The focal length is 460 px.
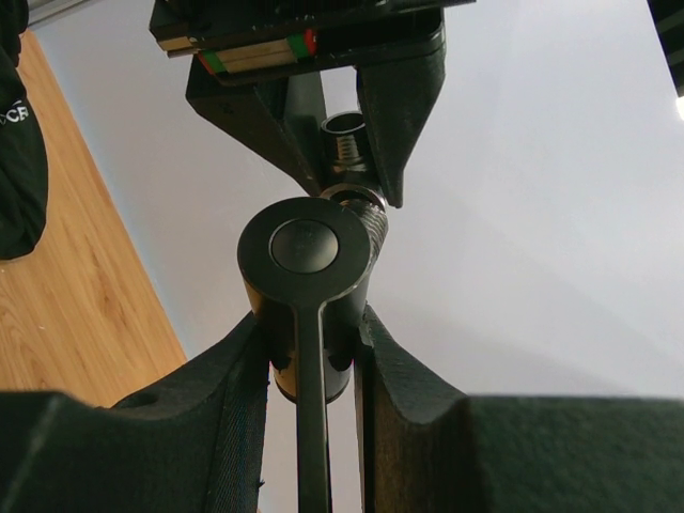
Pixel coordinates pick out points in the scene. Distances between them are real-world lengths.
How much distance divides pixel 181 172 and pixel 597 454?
0.773 meters

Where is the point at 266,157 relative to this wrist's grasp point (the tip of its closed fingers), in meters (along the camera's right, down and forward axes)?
(-0.017, -0.052, 0.007)

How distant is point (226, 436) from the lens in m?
0.074

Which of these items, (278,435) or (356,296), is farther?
(278,435)

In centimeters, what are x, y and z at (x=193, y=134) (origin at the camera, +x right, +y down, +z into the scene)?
(-23.8, -19.7, 73.2)

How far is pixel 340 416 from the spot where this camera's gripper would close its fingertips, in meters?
0.688

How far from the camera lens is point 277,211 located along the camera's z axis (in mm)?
109

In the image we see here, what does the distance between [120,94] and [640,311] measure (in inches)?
37.09

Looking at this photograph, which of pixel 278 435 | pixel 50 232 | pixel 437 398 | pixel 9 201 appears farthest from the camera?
pixel 278 435

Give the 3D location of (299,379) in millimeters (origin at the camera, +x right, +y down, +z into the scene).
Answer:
(-8, 24, 91)

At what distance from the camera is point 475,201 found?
2.519ft

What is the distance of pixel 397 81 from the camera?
0.120 metres

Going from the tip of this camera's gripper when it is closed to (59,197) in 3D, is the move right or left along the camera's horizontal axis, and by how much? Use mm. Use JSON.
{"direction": "left", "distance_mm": 350}

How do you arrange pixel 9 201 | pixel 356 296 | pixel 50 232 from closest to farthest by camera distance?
1. pixel 356 296
2. pixel 9 201
3. pixel 50 232

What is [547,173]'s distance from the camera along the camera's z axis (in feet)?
2.524

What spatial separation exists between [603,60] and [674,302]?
43.1cm

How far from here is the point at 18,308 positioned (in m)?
0.421

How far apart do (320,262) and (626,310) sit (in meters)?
0.858

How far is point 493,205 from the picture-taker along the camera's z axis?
2.525 ft

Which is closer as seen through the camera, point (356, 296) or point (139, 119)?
point (356, 296)

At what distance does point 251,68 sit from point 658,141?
0.870m

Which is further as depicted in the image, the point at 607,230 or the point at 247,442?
the point at 607,230

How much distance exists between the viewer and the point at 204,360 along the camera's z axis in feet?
0.311

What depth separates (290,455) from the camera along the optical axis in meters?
0.786

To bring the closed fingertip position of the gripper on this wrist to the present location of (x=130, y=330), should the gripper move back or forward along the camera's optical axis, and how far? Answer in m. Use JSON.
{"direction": "forward", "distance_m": 0.460}

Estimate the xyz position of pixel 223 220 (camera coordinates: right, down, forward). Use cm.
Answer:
(-19.3, -5.9, 74.8)

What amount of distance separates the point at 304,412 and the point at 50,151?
0.653m
